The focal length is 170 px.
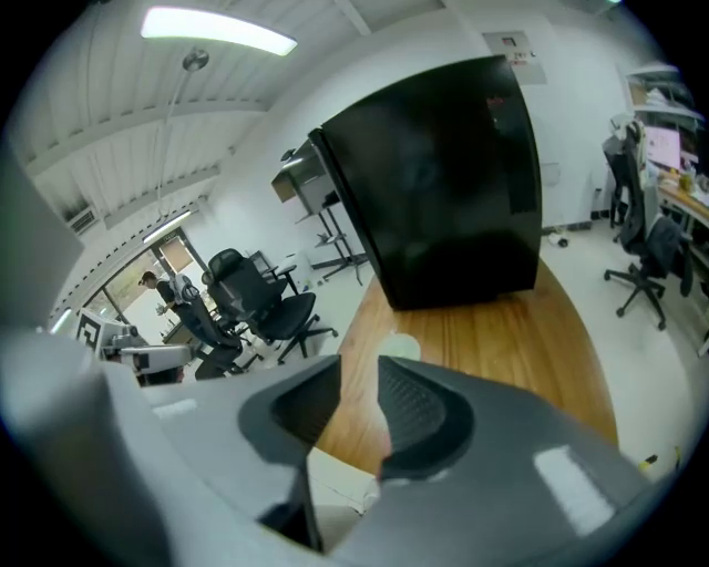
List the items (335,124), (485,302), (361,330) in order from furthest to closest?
(361,330) > (485,302) > (335,124)

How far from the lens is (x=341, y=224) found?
7.702ft

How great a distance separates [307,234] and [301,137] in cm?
145.3

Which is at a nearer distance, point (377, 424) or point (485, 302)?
point (377, 424)

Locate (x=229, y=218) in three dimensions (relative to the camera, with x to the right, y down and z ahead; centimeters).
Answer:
(-295.5, -138.5, 323.8)

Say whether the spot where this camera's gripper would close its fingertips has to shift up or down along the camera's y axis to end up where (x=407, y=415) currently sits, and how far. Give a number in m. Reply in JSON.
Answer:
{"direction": "down", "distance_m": 0.019}

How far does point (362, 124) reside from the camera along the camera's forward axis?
0.223 meters

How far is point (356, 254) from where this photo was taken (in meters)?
2.561

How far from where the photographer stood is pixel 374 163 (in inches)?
10.25

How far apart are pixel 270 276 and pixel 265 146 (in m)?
2.050

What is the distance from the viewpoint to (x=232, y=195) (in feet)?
9.203

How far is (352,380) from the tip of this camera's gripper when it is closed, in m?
0.308

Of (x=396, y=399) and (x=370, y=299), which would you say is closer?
(x=396, y=399)

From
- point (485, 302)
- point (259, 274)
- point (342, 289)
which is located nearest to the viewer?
point (485, 302)

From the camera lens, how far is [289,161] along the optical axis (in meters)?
1.680

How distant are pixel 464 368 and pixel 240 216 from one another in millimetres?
4150

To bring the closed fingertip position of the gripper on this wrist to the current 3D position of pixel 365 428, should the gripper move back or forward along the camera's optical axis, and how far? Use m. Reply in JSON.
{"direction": "forward", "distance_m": 0.147}

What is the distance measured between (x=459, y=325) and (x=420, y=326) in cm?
9.5

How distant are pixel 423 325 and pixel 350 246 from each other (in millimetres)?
2205

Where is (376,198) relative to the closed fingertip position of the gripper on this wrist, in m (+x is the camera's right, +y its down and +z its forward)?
(0.045, -0.205, 0.195)

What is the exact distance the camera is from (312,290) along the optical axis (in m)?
2.519

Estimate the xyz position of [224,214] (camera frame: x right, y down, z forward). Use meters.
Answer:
(-3.137, -1.514, 3.222)

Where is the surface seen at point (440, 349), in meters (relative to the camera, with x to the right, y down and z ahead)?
(0.184, 0.157, 0.327)

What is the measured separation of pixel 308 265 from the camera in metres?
3.098

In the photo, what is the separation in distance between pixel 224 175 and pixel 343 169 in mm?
4006

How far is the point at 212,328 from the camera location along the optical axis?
1194 mm

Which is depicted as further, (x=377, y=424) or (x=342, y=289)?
(x=342, y=289)
